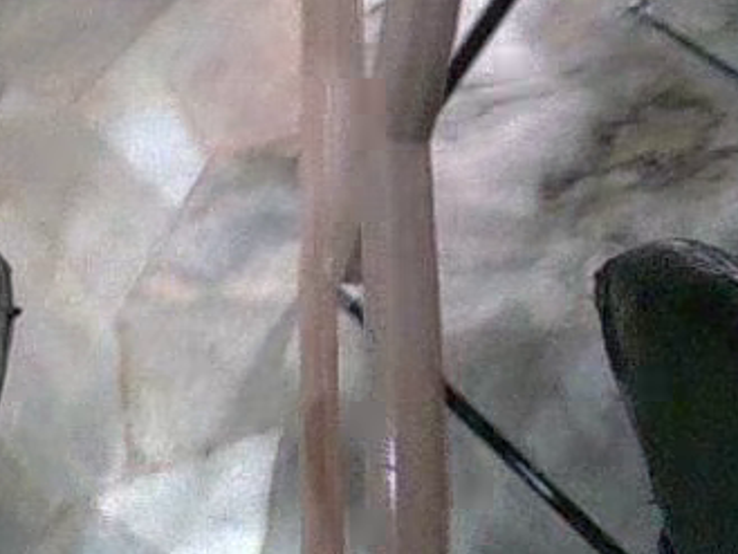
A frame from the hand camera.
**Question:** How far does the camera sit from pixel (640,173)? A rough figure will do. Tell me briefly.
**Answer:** I'd say 100 cm.

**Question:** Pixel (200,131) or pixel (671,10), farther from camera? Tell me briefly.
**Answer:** Pixel (671,10) is the farther one.

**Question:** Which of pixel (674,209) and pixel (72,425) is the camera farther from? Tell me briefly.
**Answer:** Pixel (674,209) is the farther one.

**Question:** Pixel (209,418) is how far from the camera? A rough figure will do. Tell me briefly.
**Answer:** Looks like 78 cm.

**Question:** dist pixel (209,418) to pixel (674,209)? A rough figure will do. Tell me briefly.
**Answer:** Close to 53 cm.

